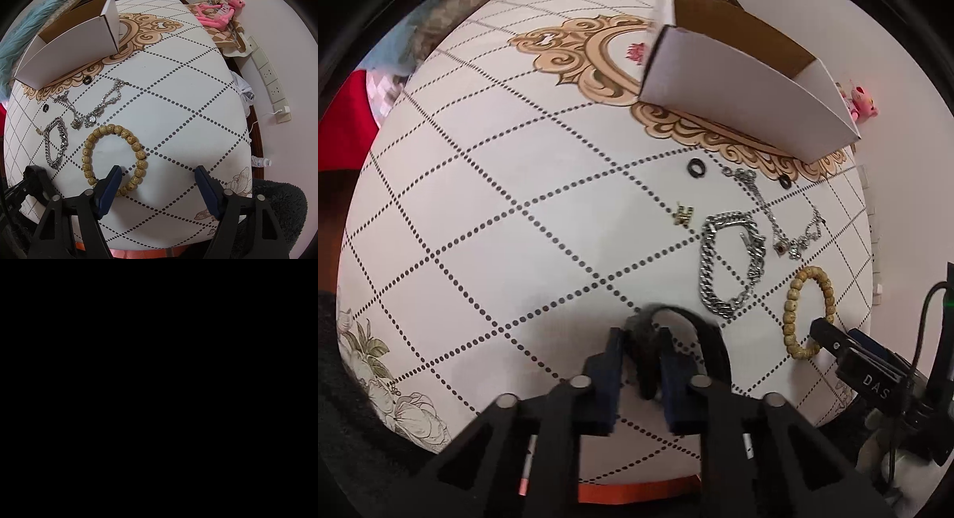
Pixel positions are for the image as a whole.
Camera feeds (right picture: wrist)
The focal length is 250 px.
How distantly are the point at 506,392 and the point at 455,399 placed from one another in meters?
0.040

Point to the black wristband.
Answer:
(678, 339)

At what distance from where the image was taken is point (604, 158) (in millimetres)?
136

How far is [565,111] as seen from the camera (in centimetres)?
13.3

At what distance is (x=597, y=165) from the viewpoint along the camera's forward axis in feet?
0.443

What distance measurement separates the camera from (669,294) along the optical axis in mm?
139

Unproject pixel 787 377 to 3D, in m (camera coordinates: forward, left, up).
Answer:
(0.158, -0.121, -0.087)

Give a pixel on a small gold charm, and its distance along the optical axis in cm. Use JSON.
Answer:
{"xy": [684, 214], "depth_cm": 14.5}

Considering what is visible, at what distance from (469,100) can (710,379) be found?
0.229 m

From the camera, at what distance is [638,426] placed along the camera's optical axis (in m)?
0.127

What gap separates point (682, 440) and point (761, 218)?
0.167 m

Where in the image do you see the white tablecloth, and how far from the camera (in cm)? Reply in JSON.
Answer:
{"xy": [485, 223], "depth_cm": 11.7}

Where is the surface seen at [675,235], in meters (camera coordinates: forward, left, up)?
(0.143, -0.022, 0.021)

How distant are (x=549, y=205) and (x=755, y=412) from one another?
137 millimetres

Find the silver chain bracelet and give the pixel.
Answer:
(732, 262)

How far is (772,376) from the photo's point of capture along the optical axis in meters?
0.154

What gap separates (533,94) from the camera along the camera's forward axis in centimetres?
12.8

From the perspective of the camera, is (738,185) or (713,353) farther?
(738,185)

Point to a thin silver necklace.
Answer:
(794, 250)

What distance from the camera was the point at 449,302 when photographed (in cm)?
10.8

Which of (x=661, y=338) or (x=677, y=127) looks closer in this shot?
(x=661, y=338)

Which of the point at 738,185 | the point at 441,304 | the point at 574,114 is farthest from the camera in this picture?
the point at 738,185
